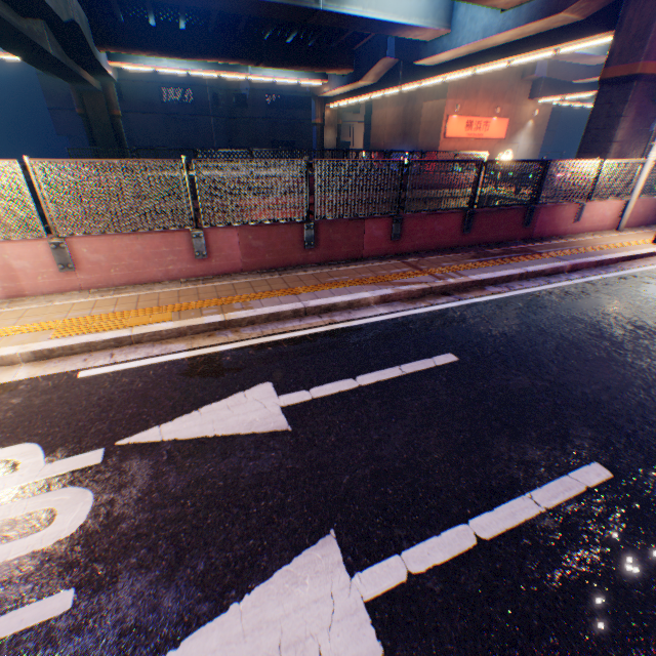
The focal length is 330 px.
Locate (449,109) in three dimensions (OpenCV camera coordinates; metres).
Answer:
(9.92, -17.88, 26.80)

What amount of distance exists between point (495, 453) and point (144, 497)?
336 cm

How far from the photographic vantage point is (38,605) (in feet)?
7.20

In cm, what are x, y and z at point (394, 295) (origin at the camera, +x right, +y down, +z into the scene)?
(131, -64, 652)

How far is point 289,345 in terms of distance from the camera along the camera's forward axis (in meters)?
5.10

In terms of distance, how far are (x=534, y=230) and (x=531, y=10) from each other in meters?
10.3

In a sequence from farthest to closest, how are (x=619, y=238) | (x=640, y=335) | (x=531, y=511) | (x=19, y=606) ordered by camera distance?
1. (x=619, y=238)
2. (x=640, y=335)
3. (x=531, y=511)
4. (x=19, y=606)

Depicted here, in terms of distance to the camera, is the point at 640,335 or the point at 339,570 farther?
the point at 640,335

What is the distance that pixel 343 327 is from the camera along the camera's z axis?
18.5 feet

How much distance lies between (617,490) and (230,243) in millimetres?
6941

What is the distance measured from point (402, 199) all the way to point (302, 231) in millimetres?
14250

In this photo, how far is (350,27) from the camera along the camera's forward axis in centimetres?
1652

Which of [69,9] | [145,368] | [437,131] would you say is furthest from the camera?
[437,131]

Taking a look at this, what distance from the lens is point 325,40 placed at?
949 inches

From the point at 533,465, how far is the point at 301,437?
232 cm

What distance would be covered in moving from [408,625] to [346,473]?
119 centimetres

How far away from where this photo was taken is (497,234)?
9695 millimetres

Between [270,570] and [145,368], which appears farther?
[145,368]

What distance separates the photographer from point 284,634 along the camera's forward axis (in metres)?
2.08

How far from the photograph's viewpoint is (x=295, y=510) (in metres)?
2.79

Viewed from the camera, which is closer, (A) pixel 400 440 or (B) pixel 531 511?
(B) pixel 531 511

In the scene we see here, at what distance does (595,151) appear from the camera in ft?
41.3

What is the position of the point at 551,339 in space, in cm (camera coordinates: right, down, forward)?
(366, 19, 537)
